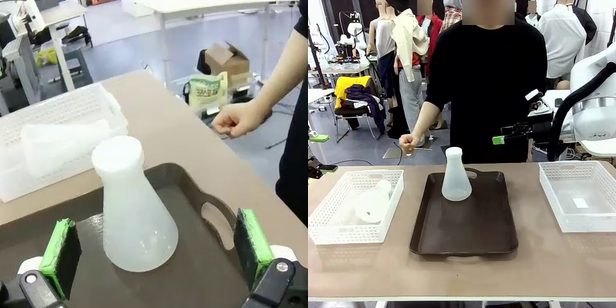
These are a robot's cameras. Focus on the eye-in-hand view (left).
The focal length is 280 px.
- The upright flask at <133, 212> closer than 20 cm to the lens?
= No
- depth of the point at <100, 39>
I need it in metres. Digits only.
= 4.009
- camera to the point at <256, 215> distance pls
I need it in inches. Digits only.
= 15.6
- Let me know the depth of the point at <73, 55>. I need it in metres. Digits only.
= 2.748
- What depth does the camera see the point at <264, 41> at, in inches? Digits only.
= 85.7
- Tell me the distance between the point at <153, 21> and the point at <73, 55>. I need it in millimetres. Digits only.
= 2212
